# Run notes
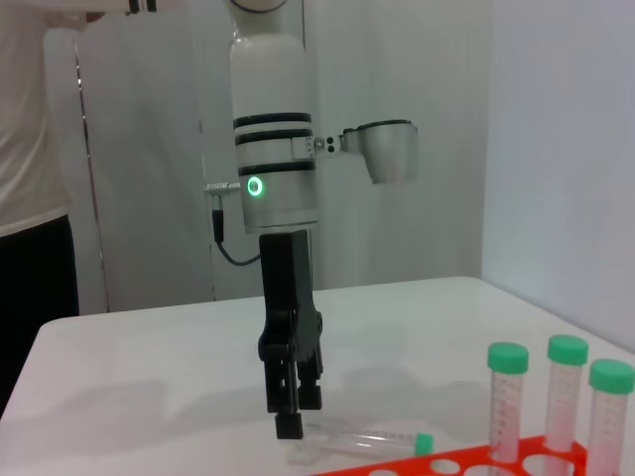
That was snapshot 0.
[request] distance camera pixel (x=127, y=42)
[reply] 1.918 m.
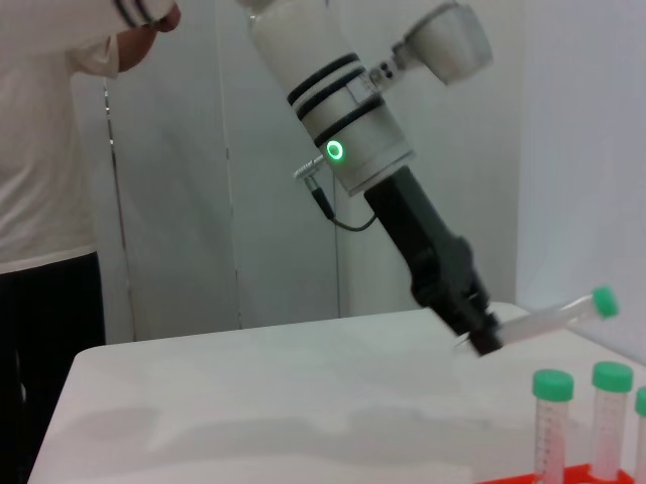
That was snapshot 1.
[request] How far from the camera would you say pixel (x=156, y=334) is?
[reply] 2.112 m.
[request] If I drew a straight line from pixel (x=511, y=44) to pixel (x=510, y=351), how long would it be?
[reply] 0.579 m.
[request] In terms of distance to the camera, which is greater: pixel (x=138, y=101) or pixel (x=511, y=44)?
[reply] Pixel (x=138, y=101).
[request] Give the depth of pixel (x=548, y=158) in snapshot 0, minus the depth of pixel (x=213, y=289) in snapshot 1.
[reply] -1.359 m.
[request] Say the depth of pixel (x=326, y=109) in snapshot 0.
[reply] 1.804 m.
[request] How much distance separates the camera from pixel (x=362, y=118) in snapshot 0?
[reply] 1.549 m.
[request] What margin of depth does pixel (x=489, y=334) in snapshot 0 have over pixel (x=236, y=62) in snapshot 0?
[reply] 0.317 m.
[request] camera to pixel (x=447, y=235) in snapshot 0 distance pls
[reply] 1.177 m.
